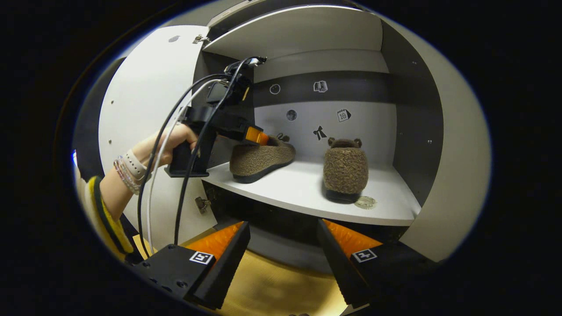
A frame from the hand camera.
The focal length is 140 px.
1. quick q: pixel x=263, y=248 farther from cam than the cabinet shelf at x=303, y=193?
yes
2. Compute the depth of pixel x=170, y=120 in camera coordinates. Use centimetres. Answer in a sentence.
Measured from the camera, pixel x=170, y=120 is 24.2 centimetres away.
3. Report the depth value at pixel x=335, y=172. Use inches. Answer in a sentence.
Looking through the camera, pixel x=335, y=172 is about 6.9 inches away.
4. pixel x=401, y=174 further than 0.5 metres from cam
no
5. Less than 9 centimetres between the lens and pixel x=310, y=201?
no
